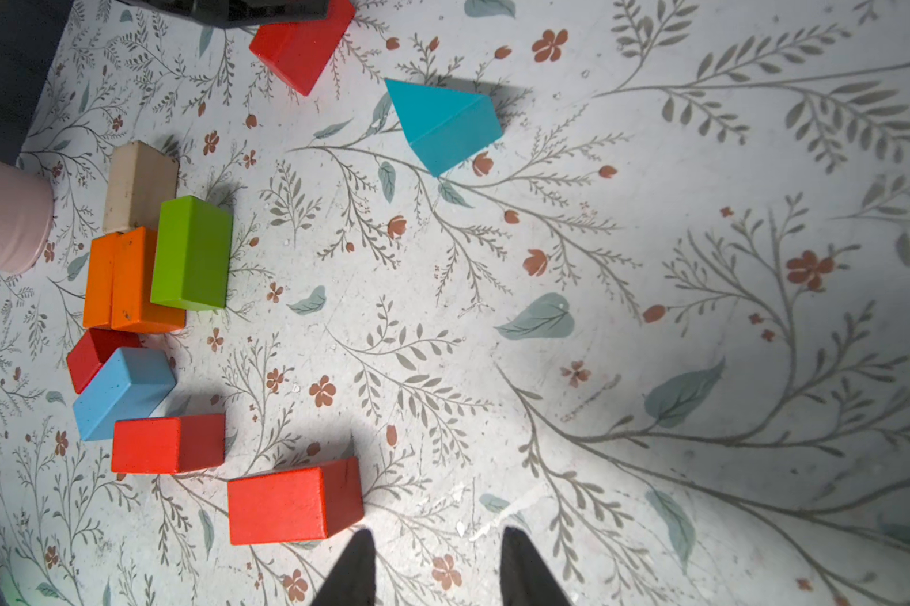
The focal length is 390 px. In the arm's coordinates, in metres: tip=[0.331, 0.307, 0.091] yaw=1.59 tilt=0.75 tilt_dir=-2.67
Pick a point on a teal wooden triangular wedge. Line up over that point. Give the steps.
Teal wooden triangular wedge: pixel (450, 121)
Where the gripper would land: (514, 493)
Gap right in the picture ~ -0.017 m
Gap up in the picture ~ 0.150 m
Picture right, in the arm's axes = (cos(yaw), sin(yaw)) = (cos(1.59), sin(1.59)) = (-0.019, 1.000)
Picture up, in the arm's axes = (-sin(yaw), cos(yaw)) = (-1.000, -0.019)
Move = gap right * picture right + gap up * picture up = -0.017 * (-0.019, 1.000) + 0.150 * (-1.000, -0.019) = (-0.150, -0.020) m
Target = tip + move = (0.331, 0.307) + (-0.150, -0.020) = (0.181, 0.287) m
Distance to move = sqrt((-0.150)**2 + (-0.020)**2) = 0.151 m
Lined up already (within 0.02 m)? 0.151 >= 0.02, so no
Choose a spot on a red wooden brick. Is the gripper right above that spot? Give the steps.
Red wooden brick: pixel (304, 503)
Where the gripper would land: (514, 493)
Gap right in the picture ~ -0.089 m
Gap up in the picture ~ -0.005 m
Picture right, in the arm's axes = (cos(yaw), sin(yaw)) = (cos(1.59), sin(1.59)) = (-0.019, 1.000)
Picture up, in the arm's axes = (-sin(yaw), cos(yaw)) = (-1.000, -0.019)
Move = gap right * picture right + gap up * picture up = -0.089 * (-0.019, 1.000) + (-0.005) * (-1.000, -0.019) = (0.007, -0.089) m
Target = tip + move = (0.331, 0.307) + (0.007, -0.089) = (0.338, 0.218) m
Distance to move = sqrt(0.007**2 + (-0.089)**2) = 0.089 m
Lined up (within 0.02 m)? 0.089 >= 0.02, so no
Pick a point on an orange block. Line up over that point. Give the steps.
Orange block: pixel (104, 246)
Where the gripper would land: (514, 493)
Gap right in the picture ~ -0.267 m
Gap up in the picture ~ 0.133 m
Picture right, in the arm's axes = (cos(yaw), sin(yaw)) = (cos(1.59), sin(1.59)) = (-0.019, 1.000)
Picture up, in the arm's axes = (-sin(yaw), cos(yaw)) = (-1.000, -0.019)
Move = gap right * picture right + gap up * picture up = -0.267 * (-0.019, 1.000) + 0.133 * (-1.000, -0.019) = (-0.128, -0.270) m
Target = tip + move = (0.331, 0.307) + (-0.128, -0.270) = (0.203, 0.037) m
Distance to move = sqrt((-0.128)**2 + (-0.270)**2) = 0.299 m
Lined up already (within 0.02 m)? 0.299 >= 0.02, so no
